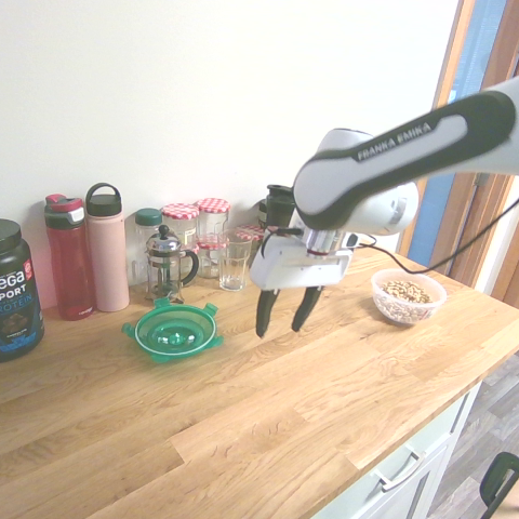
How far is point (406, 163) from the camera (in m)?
0.435
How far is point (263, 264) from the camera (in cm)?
63.1
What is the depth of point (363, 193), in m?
0.469
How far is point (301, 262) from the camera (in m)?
0.671
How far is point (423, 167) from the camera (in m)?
0.423
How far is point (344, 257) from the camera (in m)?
0.725
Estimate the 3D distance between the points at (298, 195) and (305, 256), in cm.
16.6
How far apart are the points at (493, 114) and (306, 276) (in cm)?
36.6
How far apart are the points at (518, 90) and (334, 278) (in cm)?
40.7
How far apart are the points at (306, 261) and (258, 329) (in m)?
0.142
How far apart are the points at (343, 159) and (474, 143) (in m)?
0.136
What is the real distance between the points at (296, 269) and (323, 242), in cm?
6.2
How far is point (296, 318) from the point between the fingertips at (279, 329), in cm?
4.3
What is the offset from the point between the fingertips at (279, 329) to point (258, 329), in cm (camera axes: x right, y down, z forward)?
-3.7, -0.5, -2.9
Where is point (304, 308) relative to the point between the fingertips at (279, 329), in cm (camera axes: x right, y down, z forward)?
4.5, -3.5, 0.8
